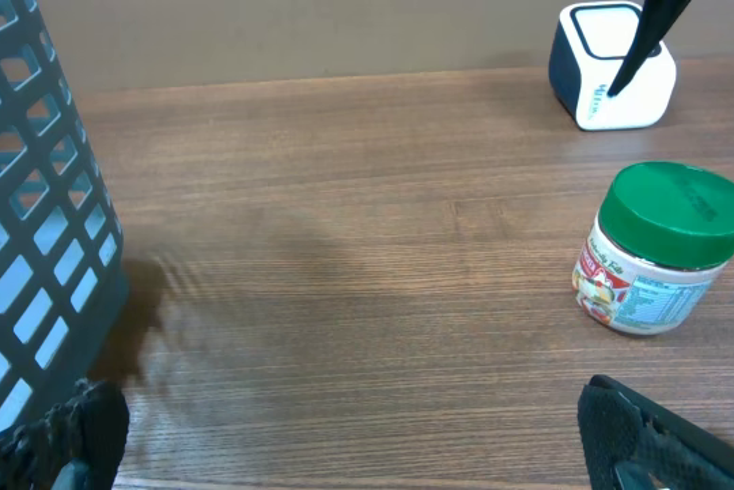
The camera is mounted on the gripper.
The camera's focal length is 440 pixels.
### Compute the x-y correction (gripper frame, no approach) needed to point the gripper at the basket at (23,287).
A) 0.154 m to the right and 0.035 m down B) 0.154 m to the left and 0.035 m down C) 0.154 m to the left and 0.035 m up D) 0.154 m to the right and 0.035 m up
B

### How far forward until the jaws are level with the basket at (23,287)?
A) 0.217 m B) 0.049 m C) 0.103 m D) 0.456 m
C

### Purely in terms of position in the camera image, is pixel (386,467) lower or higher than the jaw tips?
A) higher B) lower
B

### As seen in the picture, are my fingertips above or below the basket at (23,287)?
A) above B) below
B

